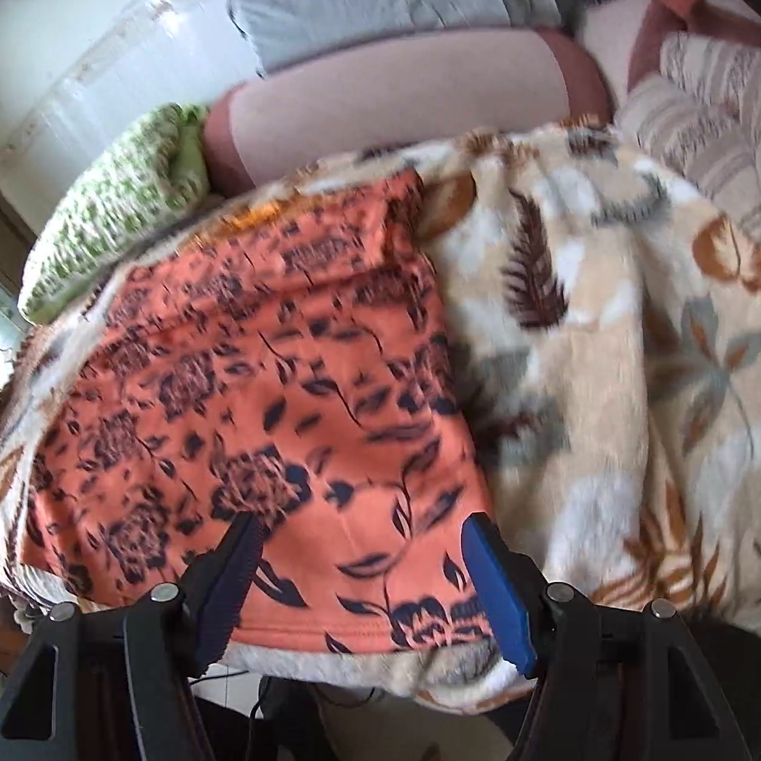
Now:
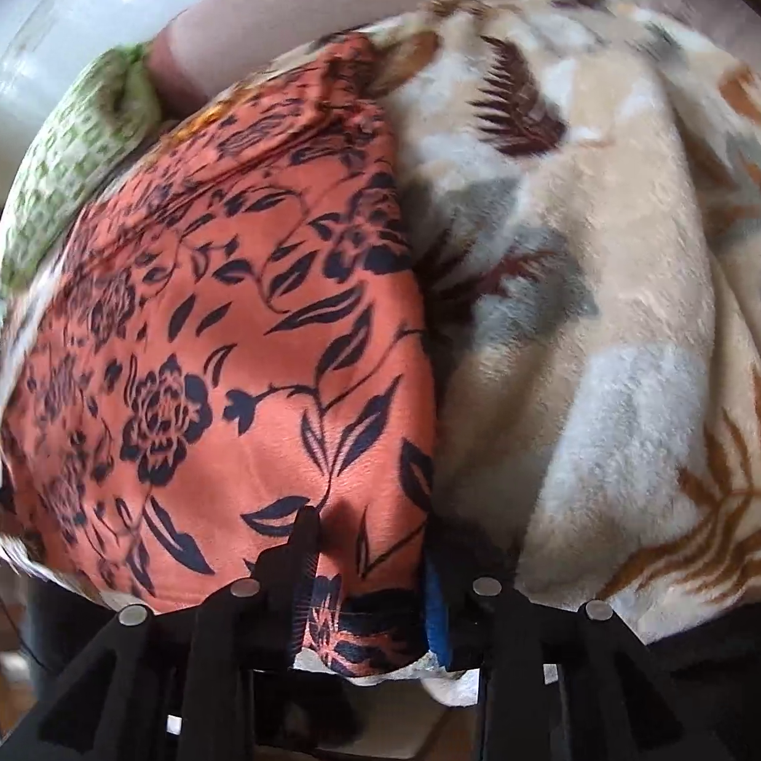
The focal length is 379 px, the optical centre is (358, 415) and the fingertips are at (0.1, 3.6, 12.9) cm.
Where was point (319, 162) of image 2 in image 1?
[389, 309]
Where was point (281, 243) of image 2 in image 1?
[362, 374]
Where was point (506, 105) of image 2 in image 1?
[526, 276]
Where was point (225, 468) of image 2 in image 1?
[323, 533]
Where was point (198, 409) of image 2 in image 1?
[298, 491]
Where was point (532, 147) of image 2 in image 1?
[541, 322]
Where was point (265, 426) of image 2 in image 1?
[361, 507]
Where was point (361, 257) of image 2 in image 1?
[429, 401]
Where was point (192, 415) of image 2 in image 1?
[291, 494]
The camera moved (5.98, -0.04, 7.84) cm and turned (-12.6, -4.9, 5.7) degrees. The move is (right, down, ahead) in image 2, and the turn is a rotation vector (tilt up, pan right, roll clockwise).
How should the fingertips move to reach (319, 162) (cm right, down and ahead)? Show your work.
Match in image 1: (389, 309)
Lens distortion: too large to triangulate
Depth ≈ 17.8 cm
Right of the camera ≈ -2.2 cm
Down from the camera ≈ -14.3 cm
From the fingertips = (right, down, depth) − fingertips = (-2.2, -14.3, 17.8) − (0.1, 3.6, 12.9) = (-2.3, -17.9, 4.9) cm
Would closing now pinch that exact spot? no
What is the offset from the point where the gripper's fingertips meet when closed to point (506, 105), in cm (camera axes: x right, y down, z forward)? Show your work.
Match in image 1: (526, 276)
Lens distortion: too large to triangulate
Depth ≈ 16.1 cm
Right of the camera ≈ 9.1 cm
Down from the camera ≈ -19.2 cm
From the fingertips = (right, down, depth) − fingertips = (9.1, -19.2, 16.1) − (0.1, 3.6, 12.9) = (9.0, -22.8, 3.2) cm
Would closing now pinch that exact spot? no
